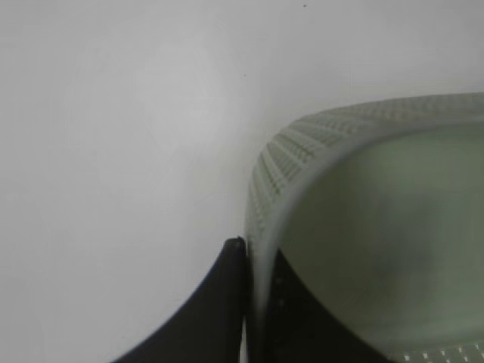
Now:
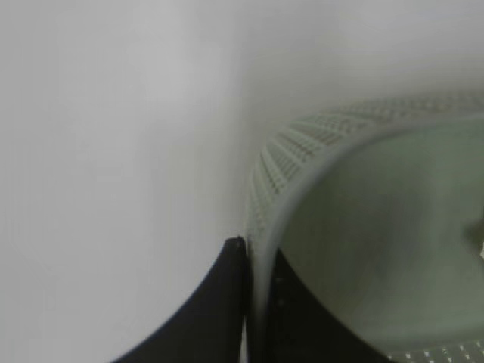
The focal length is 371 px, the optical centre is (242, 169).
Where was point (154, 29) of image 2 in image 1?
[46, 178]
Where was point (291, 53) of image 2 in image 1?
[151, 187]
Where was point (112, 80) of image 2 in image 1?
[17, 215]
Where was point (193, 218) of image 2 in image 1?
[89, 315]
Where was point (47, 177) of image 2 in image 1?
out of view
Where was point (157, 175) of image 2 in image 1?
[57, 283]
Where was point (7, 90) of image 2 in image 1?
out of view
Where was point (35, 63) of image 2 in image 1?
out of view
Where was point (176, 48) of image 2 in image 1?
[64, 190]
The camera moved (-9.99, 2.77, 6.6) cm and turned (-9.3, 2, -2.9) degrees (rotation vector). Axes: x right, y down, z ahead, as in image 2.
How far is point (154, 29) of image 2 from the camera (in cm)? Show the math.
Same point in image 1: (46, 178)
Lens distortion: small
Without the rotation = (46, 178) rotated by (9.3, -2, 2.9) degrees = (28, 106)
Parallax in x = 28 - 154 = -126 px
Pixels from centre = 28 - 242 = -214 px
Depth = (focal length × move right - pixels from centre × move ahead) / parallax = (371 × (-9.99) - (-214) × 6.6) / (-126) = (-3706.29 - (-1412.4)) / (-126) = -2293.89 / (-126) = 18.2 cm
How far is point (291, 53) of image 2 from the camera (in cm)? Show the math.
Same point in image 1: (151, 187)
Lens distortion: small
Without the rotation = (151, 187) rotated by (9.3, -2, 2.9) degrees = (137, 121)
Parallax in x = 137 - 291 = -154 px
Pixels from centre = 137 - 242 = -105 px
Depth = (focal length × move right - pixels from centre × move ahead) / parallax = (371 × (-9.99) - (-105) × 6.6) / (-154) = (-3706.29 - (-693)) / (-154) = -3013.29 / (-154) = 19.6 cm
